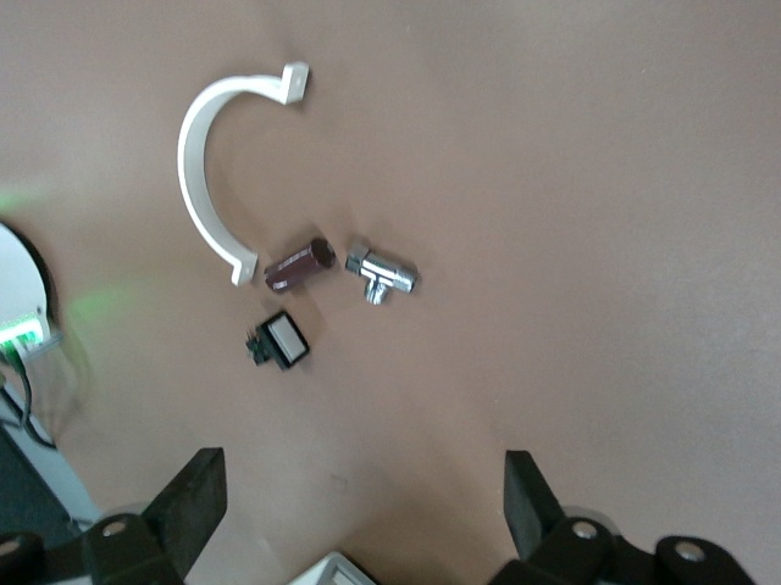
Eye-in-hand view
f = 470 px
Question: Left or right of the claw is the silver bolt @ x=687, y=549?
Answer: right

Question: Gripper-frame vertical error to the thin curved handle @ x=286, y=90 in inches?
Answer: up 7.8 inches

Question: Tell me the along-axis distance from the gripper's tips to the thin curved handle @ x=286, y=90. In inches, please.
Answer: 8.0 inches

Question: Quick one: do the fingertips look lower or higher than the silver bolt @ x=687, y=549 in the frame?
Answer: higher

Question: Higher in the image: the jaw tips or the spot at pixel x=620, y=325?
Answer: the spot at pixel x=620, y=325

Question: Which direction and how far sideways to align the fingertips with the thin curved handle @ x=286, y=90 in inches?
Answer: left 2.8 inches

